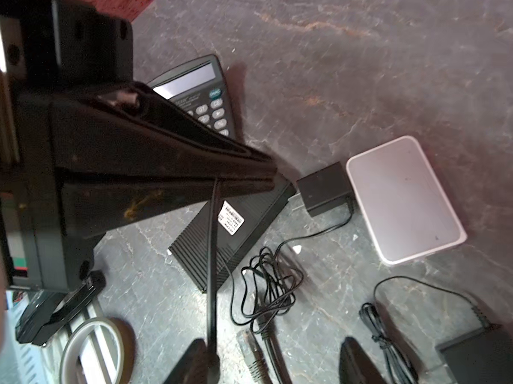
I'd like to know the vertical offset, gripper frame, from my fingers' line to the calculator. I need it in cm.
3.4 up
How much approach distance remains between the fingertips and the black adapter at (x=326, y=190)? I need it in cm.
19.4
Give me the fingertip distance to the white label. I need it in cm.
22.2
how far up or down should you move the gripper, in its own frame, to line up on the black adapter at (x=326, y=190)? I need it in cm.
3.9 down
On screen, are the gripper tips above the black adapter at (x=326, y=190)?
no
